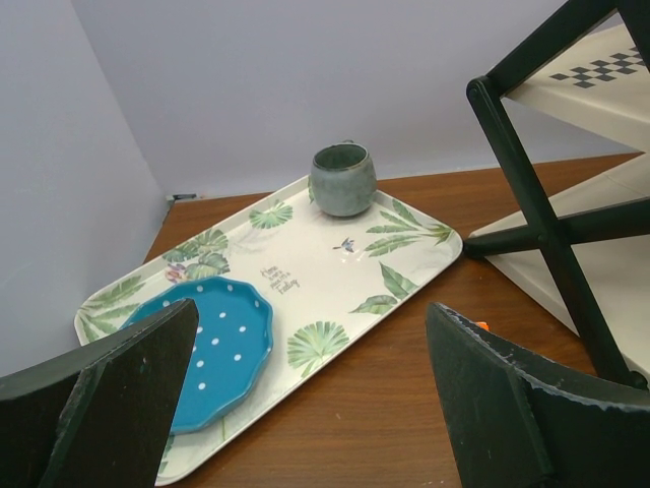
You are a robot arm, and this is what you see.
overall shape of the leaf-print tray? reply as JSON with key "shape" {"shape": "rectangular with rounded corners"}
Compute the depth of the tray @ (406, 229) in camera coordinates. Give it in centimetres. Digits only. 55.4
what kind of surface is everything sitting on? It's a brown wood-grain surface set against plain pale walls.
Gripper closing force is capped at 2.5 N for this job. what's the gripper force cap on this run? The closing force is capped at 2.5 N.
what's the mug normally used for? It's normally used for drinking things like coffee or tea.
